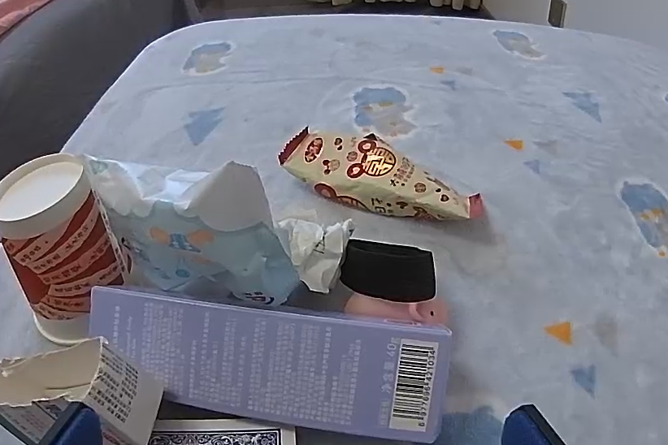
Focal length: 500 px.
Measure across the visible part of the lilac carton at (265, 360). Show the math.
Physical size ≈ 4.5 cm
Edges: (258, 419), (273, 308)
Size in the image = √((273 - 258)² + (419 - 308)²) = 112 px
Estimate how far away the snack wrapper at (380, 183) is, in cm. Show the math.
Physical size ≈ 4.1 cm
Edges: (370, 211), (394, 148)
Size in the image = √((394 - 370)² + (211 - 148)²) = 67 px
Distance from the camera = focal length · physical size / size in the image = 500 · 4.1 / 67 = 30.6 cm
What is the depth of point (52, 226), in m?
0.20
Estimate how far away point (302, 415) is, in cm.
18.6
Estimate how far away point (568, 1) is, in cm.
100.2
